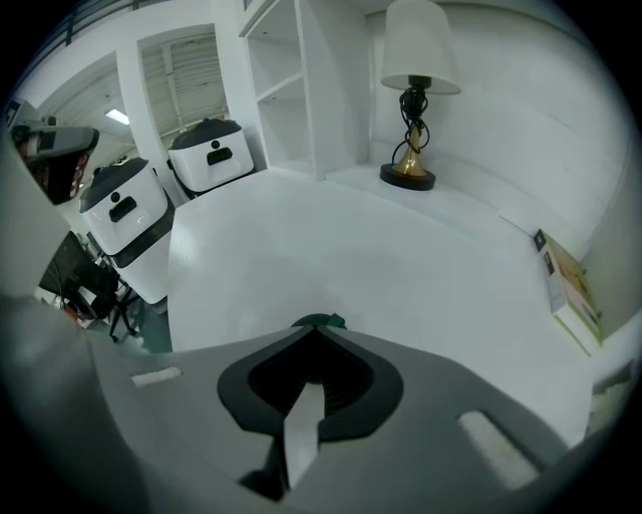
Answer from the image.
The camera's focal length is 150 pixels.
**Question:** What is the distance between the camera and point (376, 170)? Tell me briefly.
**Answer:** The depth is 372 millimetres.

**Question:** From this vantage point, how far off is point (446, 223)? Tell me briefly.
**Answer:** It's about 204 millimetres away.

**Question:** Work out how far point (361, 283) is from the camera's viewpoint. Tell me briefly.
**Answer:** Depth: 147 millimetres.

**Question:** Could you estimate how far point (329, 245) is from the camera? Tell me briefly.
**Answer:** It's about 190 millimetres away.

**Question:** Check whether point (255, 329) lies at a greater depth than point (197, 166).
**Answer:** No

